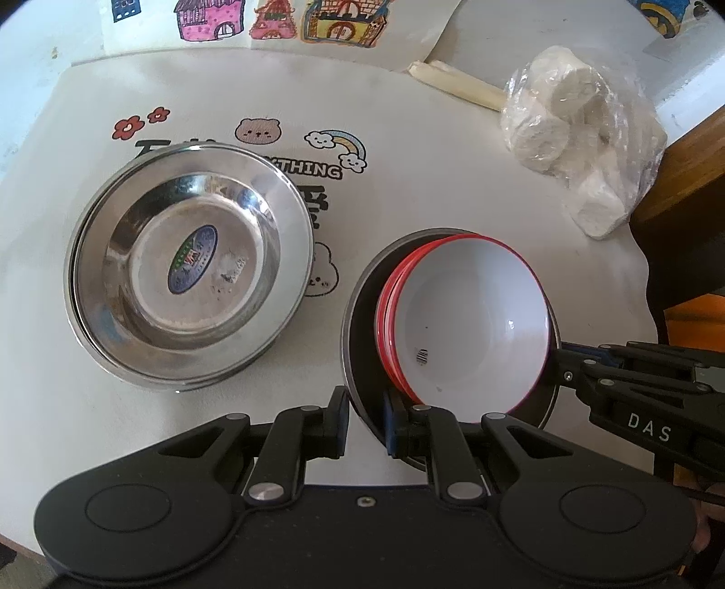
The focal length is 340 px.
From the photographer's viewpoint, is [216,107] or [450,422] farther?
[216,107]

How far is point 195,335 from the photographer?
18.8cm

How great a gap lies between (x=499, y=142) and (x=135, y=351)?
1.292 feet

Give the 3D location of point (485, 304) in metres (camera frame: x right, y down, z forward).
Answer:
(0.063, -0.005, 0.168)

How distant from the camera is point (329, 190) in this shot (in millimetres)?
251

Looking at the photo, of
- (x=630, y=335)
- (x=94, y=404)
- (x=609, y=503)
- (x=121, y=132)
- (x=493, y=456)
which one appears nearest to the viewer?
(x=609, y=503)

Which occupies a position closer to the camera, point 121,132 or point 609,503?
point 609,503

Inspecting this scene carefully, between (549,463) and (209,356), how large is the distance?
6.78 inches

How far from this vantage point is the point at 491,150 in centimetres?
31.7

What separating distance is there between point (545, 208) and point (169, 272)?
1.177ft

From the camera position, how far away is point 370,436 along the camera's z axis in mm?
211

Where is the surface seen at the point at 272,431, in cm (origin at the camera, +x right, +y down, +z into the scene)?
(-2.5, 3.2, 8.5)

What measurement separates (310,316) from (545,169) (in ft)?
1.025

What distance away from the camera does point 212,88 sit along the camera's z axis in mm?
245

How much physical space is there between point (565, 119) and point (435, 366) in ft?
0.967

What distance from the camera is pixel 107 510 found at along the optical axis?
43 millimetres

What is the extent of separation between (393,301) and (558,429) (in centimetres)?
22.6

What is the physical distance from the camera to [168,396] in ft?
0.595

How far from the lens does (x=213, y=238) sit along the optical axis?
0.208 meters

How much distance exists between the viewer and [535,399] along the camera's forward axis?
0.160 m

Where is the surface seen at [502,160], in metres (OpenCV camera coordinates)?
(0.148, -0.166, 0.318)

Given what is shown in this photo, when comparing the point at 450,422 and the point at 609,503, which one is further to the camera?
the point at 450,422

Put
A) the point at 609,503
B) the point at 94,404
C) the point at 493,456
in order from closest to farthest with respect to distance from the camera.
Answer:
the point at 609,503 → the point at 493,456 → the point at 94,404
